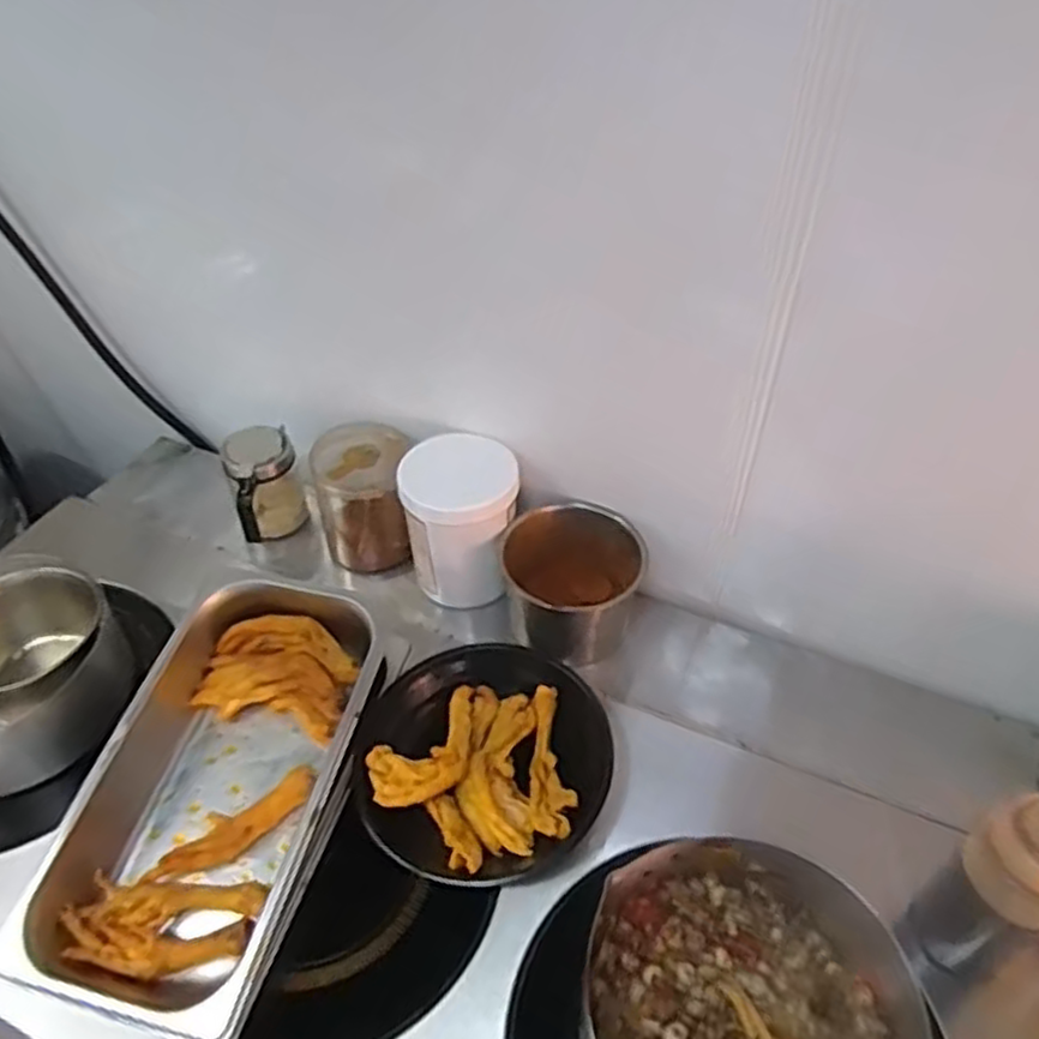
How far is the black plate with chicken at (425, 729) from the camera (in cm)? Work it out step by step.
Endpoints: (351, 767), (614, 767)
Physical span ≈ 20.2 cm
Apparent span = 614 − 351 = 263 px
Focal length ≈ 810 px
Distance from the camera = focal length × physical span / apparent span = 810 × 20.2 / 263 = 62.2 cm
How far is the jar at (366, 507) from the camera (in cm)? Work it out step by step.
Endpoints: (359, 421), (359, 574)
Physical span ≈ 15.8 cm
Apparent span = 574 − 421 = 153 px
Distance from the camera = focal length × physical span / apparent span = 810 × 15.8 / 153 = 83.6 cm
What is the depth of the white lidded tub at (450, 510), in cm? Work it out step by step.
Endpoints: (457, 432), (457, 609)
Physical span ≈ 17.2 cm
Apparent span = 609 − 432 = 177 px
Distance from the camera = focal length × physical span / apparent span = 810 × 17.2 / 177 = 78.7 cm
